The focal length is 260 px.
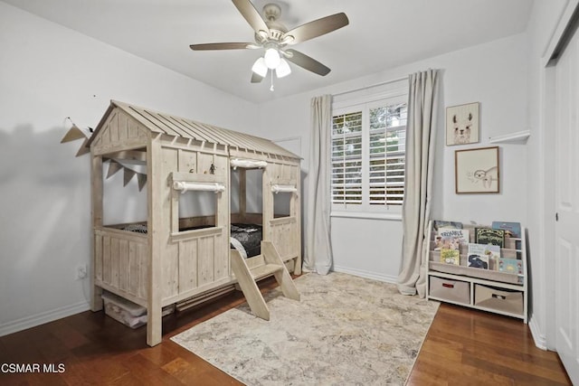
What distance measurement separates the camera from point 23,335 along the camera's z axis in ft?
7.13

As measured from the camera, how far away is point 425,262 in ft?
9.59

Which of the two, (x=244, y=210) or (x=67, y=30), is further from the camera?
(x=244, y=210)

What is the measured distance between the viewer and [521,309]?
2.38 metres

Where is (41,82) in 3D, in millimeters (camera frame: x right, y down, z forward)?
(-2256, -1003, 2393)

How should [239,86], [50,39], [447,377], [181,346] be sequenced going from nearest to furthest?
[447,377]
[181,346]
[50,39]
[239,86]

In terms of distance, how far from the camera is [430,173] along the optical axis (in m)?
2.98

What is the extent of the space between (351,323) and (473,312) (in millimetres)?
1280

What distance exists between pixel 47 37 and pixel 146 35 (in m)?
0.83

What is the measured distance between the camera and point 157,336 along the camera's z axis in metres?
2.06

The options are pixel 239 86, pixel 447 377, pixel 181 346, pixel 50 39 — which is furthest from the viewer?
pixel 239 86

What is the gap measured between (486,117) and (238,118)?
3361 mm

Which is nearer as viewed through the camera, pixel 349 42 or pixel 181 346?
pixel 181 346

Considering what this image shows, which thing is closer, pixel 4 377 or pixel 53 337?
pixel 4 377

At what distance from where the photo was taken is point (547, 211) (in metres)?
1.91

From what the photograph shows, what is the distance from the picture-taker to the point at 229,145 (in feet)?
8.64

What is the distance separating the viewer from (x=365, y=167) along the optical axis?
361 cm

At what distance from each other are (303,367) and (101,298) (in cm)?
220

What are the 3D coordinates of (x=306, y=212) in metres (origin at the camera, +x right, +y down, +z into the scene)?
(0.26, 0.31, 4.11)

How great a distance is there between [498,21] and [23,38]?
13.9ft

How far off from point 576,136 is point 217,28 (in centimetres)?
286

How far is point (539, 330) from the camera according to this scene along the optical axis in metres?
2.02

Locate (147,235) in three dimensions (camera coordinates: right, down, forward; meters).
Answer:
(-1.15, 0.34, 2.12)
